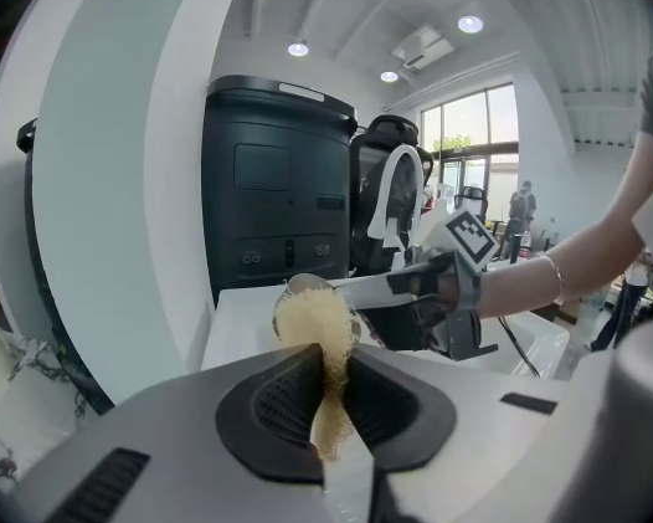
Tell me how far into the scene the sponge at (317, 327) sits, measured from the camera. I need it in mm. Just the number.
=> 101
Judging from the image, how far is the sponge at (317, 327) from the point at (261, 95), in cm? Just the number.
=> 55.3
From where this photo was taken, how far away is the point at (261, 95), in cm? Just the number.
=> 36.3
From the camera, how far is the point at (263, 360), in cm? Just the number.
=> 8.0
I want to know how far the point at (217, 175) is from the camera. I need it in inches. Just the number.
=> 16.3
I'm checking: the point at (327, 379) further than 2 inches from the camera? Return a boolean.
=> true
